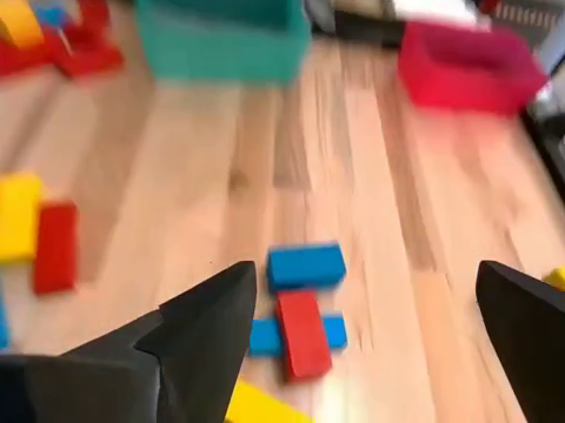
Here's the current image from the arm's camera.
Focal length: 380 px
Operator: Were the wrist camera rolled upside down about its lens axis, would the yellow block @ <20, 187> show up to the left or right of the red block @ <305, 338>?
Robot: Right
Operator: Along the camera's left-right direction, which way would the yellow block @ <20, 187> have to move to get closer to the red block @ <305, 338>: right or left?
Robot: Right
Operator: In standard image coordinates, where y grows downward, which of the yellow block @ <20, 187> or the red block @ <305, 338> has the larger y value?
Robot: The red block
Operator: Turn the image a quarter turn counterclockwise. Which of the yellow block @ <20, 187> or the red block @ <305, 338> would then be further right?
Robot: The red block
